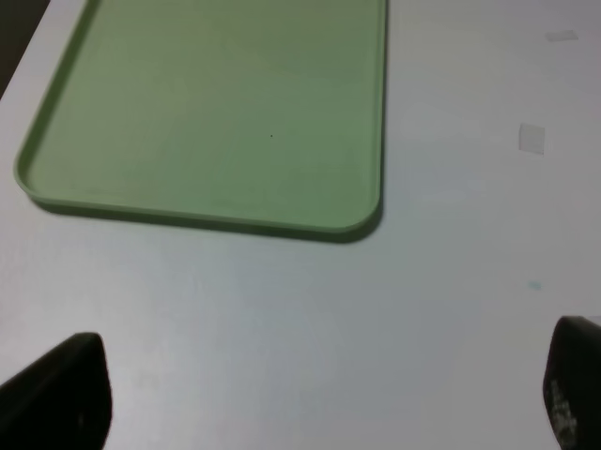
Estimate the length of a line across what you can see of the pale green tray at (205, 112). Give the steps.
Actual size ≈ 26.5 cm
Opposite edges: (39, 111), (382, 120)
Apparent size = √((382 - 39)² + (120 - 111)²) = 343 px
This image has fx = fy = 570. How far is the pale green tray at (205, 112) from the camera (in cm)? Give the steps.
Distance = focal length × actual size / apparent size = 570 × 26.5 / 343 = 44.0 cm
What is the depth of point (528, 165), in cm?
44.4
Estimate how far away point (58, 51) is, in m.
0.482
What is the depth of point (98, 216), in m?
0.402
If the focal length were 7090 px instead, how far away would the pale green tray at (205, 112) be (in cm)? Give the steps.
Distance = focal length × actual size / apparent size = 7090 × 26.5 / 343 = 547.8 cm
